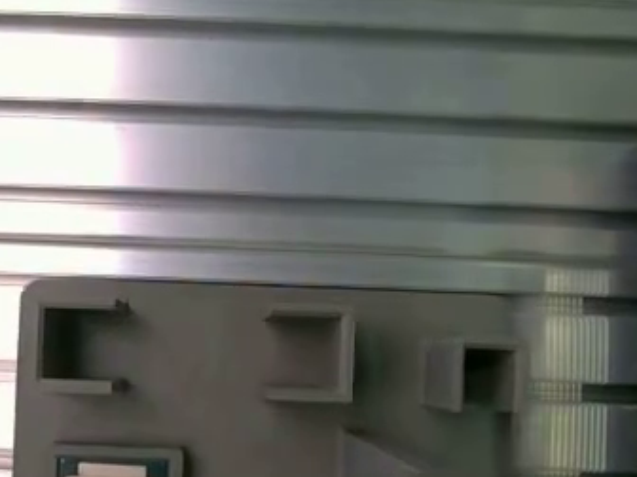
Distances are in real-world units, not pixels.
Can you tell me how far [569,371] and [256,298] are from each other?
0.477 feet

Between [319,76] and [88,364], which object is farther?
[319,76]

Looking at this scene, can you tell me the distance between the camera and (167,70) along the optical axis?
0.347 meters

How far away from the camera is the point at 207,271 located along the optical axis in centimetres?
33.6

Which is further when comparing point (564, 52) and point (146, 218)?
point (564, 52)

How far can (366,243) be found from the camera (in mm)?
349

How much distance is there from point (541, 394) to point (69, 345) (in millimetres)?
212

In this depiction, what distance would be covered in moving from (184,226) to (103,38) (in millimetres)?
94

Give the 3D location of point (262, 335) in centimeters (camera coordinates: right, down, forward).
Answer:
(-2.5, 4.3, 32.9)

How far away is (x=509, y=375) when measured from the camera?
1.013 feet

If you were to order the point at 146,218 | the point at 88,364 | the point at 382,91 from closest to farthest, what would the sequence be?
the point at 88,364 < the point at 146,218 < the point at 382,91

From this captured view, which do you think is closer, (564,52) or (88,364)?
(88,364)

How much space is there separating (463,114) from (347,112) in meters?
0.053

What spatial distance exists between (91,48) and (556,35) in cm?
21.2

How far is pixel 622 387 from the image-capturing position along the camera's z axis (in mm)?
359

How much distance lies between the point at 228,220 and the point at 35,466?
139 millimetres

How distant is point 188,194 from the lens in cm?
34.1

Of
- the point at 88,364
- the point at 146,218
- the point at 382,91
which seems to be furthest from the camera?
the point at 382,91

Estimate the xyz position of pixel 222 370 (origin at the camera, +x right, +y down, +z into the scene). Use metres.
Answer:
(-0.042, 0.058, 0.324)

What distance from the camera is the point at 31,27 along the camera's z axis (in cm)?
34.1

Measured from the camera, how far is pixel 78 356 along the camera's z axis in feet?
1.036

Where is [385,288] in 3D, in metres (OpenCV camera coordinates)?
(0.029, 0.023, 0.348)

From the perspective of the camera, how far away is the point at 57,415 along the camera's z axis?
31.0 centimetres
